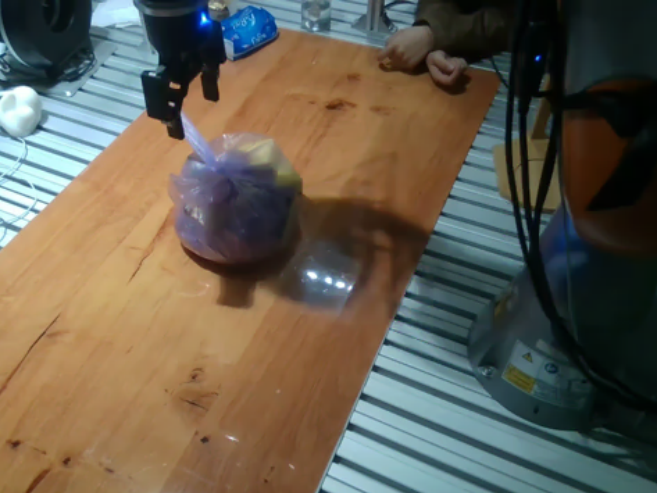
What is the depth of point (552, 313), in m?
0.674
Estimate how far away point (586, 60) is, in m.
0.482
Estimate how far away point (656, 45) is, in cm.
45.0
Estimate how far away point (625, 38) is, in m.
0.458
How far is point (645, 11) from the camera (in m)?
0.445
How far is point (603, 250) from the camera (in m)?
0.522
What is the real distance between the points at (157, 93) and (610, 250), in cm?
49.7
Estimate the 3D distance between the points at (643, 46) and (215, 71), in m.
0.511
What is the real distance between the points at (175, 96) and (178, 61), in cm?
4.2
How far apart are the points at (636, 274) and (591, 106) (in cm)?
14.5
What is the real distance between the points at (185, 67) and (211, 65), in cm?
5.7
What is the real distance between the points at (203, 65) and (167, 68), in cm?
7.9
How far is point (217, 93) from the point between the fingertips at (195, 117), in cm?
4.4
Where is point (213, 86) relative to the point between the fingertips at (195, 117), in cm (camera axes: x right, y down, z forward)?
2.4, -4.0, 0.1
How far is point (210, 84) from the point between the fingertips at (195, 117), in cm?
4.8
